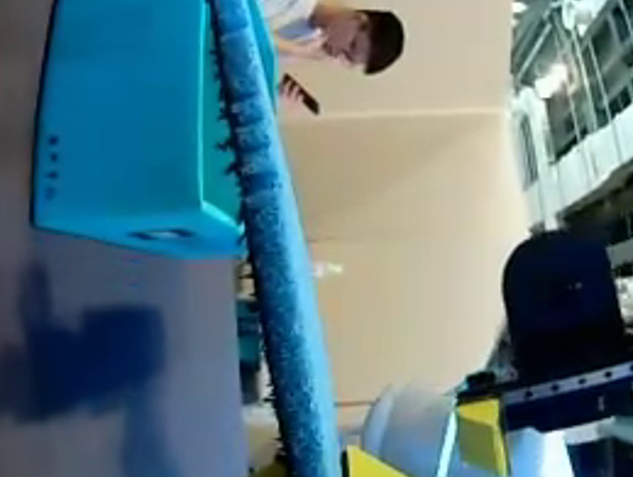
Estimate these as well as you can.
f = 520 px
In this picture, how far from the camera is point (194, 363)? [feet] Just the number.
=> 2.4
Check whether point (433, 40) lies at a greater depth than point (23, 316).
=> yes
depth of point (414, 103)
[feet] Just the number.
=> 9.0
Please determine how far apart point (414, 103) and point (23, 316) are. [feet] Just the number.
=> 8.7
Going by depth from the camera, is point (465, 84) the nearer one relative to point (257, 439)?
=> no
